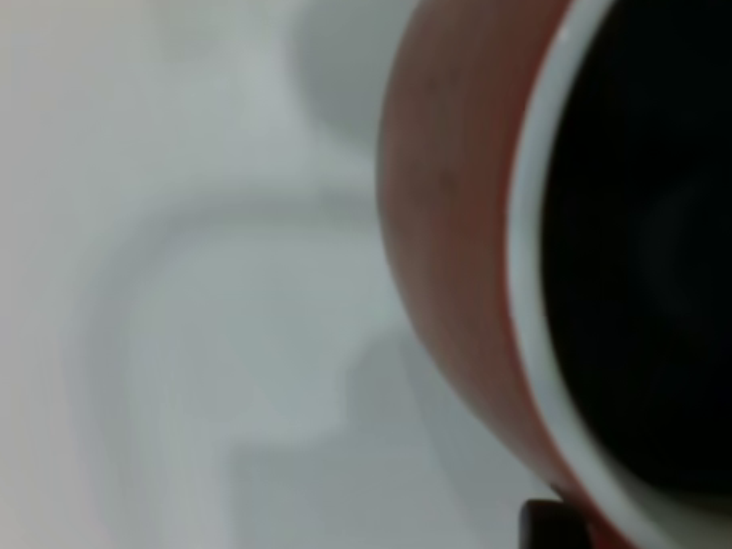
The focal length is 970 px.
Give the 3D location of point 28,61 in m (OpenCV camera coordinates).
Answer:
(-0.061, -0.039, 0.184)

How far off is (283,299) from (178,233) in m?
0.024

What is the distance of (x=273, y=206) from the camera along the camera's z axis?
0.626 feet

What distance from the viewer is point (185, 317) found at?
0.194 metres

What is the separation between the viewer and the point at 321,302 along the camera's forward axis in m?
0.195

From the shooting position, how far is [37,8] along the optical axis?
0.182m

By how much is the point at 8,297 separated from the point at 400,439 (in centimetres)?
8.1

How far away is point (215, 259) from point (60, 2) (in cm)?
5.4

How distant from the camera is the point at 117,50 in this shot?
0.184 meters

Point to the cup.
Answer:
(455,177)

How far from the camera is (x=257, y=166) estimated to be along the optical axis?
0.189 meters

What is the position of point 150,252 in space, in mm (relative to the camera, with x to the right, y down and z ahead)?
(-41, -4, 191)

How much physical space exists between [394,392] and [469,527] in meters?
0.034

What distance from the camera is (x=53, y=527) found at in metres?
0.200

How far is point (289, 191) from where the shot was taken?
0.190 m
